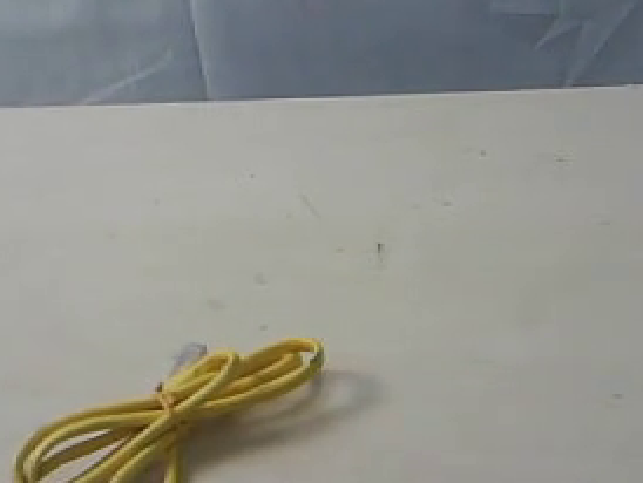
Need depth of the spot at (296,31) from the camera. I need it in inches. About 30.7 inches.
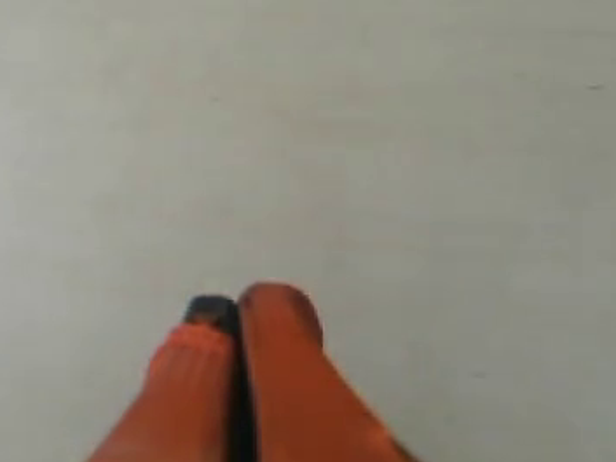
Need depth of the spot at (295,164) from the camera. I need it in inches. About 11.2 inches.
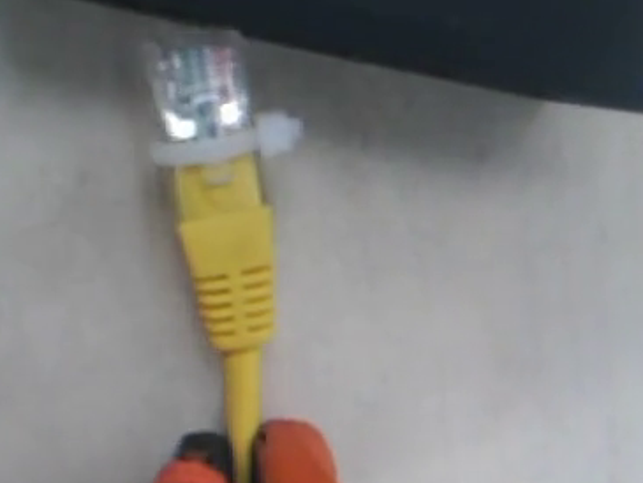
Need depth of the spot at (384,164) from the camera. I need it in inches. About 5.0 inches.
